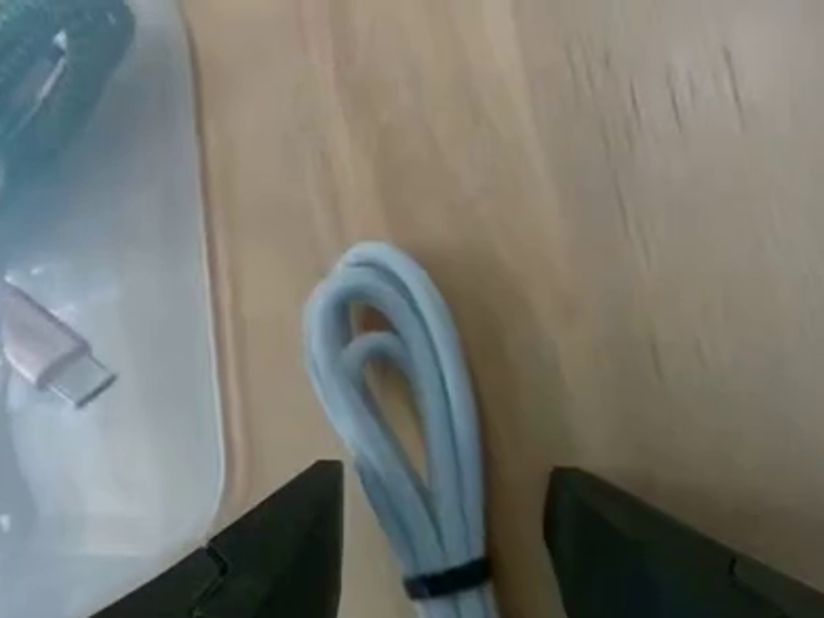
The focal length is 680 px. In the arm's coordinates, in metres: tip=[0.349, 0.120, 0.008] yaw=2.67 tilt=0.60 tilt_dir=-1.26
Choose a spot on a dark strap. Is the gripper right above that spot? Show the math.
Dark strap: pixel (462, 578)
Going straight down, the gripper lands at: (461, 504)
Error right in the image ≈ 0.003 m
Error up in the image ≈ -0.010 m
Image right, in the arm's axes = (cos(yaw), sin(yaw)) = (cos(2.67), sin(2.67)) = (-0.891, 0.454)
Image up, in the arm's axes = (-sin(yaw), cos(yaw)) = (-0.454, -0.891)
Move = error right × image right + error up × image up = 0.003 × (-0.891, 0.454) + (-0.010) × (-0.454, -0.891) = (0.002, 0.010) m
Target = tip + move = (0.349, 0.120) + (0.002, 0.010) = (0.351, 0.130) m
Distance to move = √(0.002² + 0.010²) = 0.010 m
Lined up (within 0.02 m)? 0.010 < 0.02, so yes
